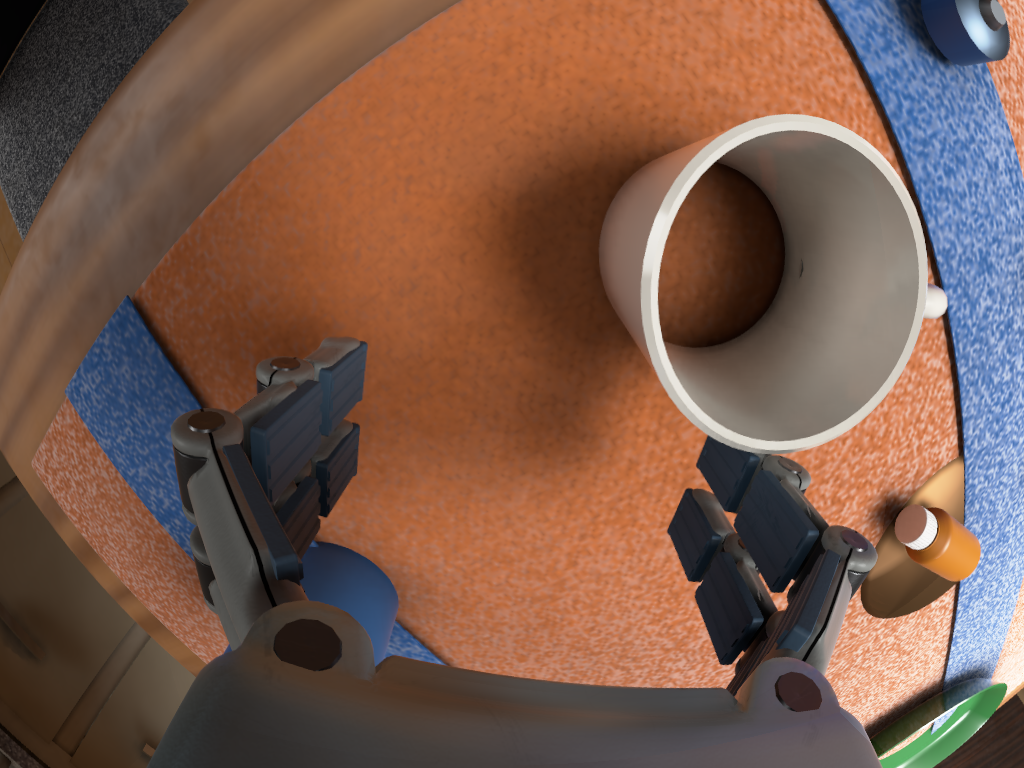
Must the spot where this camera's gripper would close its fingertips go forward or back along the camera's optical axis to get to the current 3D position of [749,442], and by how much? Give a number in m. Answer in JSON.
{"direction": "back", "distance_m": 0.028}

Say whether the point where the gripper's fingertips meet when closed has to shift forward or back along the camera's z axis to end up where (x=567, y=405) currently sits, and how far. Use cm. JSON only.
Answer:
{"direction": "forward", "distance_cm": 5.9}

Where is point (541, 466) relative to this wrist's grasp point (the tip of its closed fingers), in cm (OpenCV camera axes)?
(0.7, 1.6, 7.1)

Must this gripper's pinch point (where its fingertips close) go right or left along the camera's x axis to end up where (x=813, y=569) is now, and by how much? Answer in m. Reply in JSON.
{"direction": "right", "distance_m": 0.055}

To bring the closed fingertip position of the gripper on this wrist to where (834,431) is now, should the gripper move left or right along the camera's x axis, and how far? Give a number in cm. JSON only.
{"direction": "right", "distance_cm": 8.6}

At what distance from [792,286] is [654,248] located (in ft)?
0.36

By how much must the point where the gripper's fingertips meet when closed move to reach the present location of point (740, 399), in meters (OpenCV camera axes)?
(0.068, -0.017, -0.002)

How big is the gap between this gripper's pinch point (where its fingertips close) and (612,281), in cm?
6.2

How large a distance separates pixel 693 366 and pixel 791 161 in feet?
0.27

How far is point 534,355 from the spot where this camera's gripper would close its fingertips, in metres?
0.06

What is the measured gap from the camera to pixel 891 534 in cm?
22.8

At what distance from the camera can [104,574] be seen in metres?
0.29

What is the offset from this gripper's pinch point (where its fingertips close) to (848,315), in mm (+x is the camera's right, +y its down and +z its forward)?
(108, -45, -11)

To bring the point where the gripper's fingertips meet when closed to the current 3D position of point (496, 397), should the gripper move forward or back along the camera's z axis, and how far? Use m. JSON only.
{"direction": "forward", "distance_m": 0.059}

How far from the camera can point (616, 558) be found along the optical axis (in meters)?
0.24

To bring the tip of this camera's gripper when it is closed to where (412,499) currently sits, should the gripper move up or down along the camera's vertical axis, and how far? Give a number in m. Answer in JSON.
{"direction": "down", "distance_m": 0.034}

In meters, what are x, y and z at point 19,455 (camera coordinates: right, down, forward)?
(-0.408, 0.059, 0.250)

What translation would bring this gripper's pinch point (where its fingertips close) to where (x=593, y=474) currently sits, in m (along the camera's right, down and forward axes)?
(0.032, 0.020, 0.071)

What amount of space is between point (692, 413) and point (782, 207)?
111mm

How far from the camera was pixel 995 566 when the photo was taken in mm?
243
